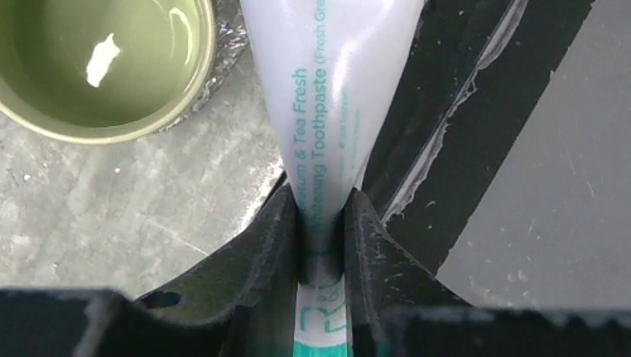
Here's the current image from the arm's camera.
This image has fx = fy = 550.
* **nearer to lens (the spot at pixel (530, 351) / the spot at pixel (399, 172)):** The spot at pixel (530, 351).
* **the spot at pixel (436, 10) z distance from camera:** 0.33 m.
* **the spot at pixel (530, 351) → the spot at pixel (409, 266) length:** 0.06 m.
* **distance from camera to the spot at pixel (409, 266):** 0.09 m.
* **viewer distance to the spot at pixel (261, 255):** 0.10 m.
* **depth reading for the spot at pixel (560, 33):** 0.35 m.
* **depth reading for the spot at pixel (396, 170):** 0.35 m.
